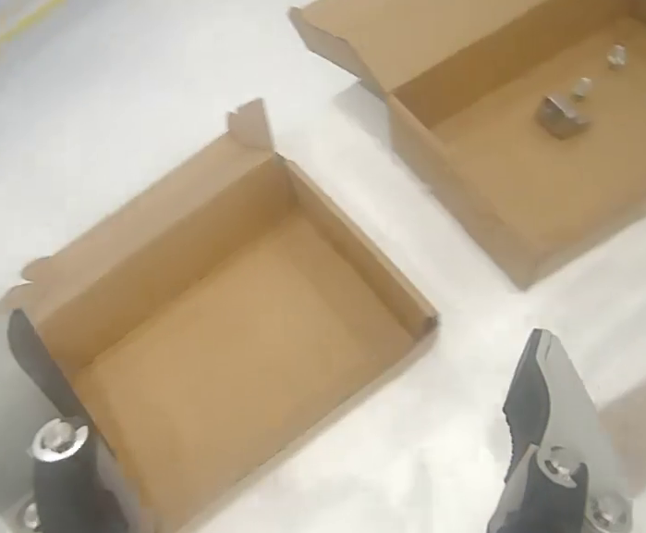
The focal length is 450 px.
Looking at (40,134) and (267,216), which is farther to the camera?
(40,134)

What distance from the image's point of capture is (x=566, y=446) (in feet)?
0.277

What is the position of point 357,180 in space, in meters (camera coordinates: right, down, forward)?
(0.036, -0.089, 0.479)

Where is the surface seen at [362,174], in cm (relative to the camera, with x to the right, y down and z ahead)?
(4.2, -9.7, 48.2)

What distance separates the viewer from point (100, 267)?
426 millimetres

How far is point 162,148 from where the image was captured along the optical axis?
166.9cm

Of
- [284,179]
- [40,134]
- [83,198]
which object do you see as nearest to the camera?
[284,179]

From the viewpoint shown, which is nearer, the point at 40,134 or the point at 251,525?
the point at 251,525

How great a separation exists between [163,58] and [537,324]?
2.025 metres

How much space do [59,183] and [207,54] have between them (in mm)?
797

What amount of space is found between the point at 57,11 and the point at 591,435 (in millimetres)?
3087

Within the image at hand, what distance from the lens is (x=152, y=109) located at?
5.873 ft

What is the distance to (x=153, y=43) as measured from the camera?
202.0cm

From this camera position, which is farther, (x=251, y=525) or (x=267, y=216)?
(x=267, y=216)

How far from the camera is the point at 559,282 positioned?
0.379 meters

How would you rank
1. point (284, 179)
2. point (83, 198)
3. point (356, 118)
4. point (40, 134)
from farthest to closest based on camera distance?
point (40, 134), point (83, 198), point (356, 118), point (284, 179)

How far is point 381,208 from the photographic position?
45.5 cm

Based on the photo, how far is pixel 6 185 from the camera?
5.876ft

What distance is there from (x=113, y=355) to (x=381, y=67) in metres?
0.404

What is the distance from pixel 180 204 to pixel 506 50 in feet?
1.207

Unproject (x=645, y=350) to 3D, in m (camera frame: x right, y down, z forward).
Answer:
(0.253, 0.065, 0.338)

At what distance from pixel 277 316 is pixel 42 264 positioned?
399 mm

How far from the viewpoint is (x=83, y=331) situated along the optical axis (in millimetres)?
426
